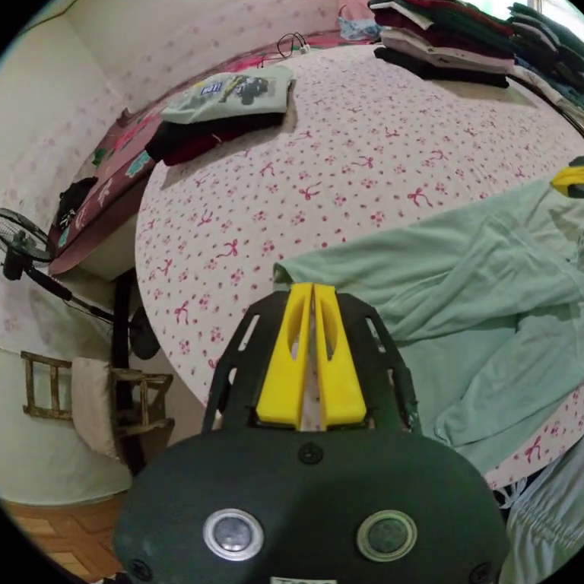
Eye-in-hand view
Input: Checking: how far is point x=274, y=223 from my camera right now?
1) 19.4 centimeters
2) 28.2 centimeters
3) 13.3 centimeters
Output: 2)
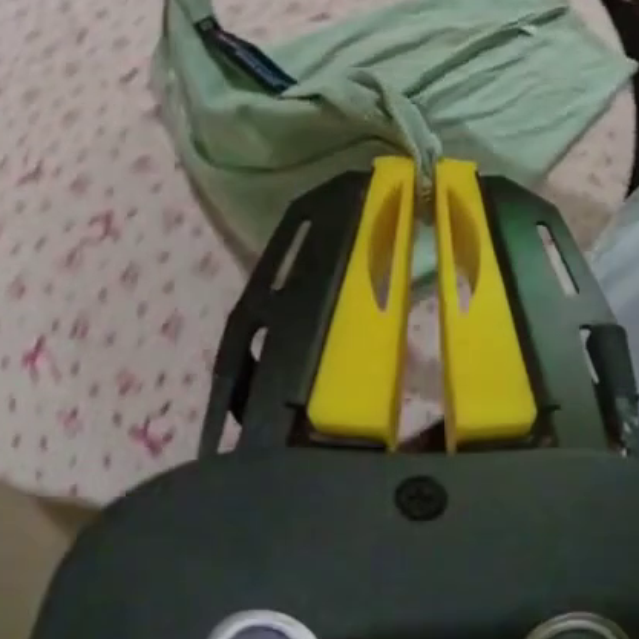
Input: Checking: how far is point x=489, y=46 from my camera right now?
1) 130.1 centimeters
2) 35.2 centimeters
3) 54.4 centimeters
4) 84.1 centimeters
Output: 2)
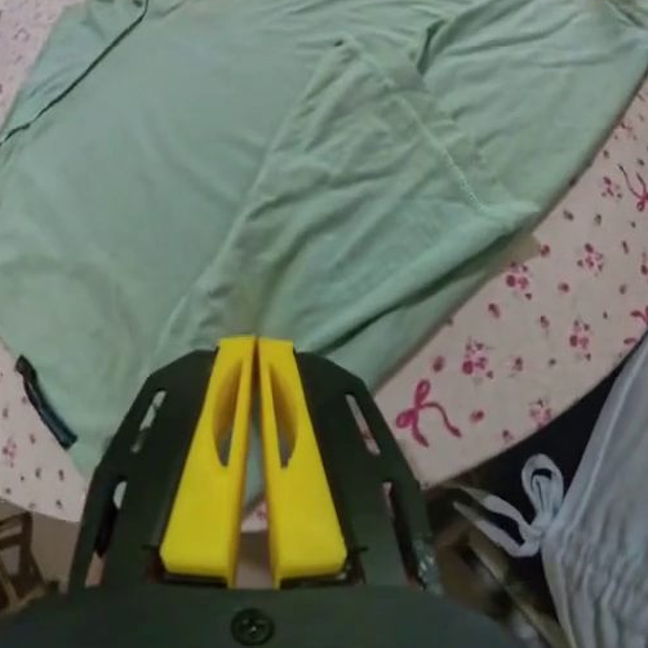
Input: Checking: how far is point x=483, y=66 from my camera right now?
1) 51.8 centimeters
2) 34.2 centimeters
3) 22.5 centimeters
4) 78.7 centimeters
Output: 3)
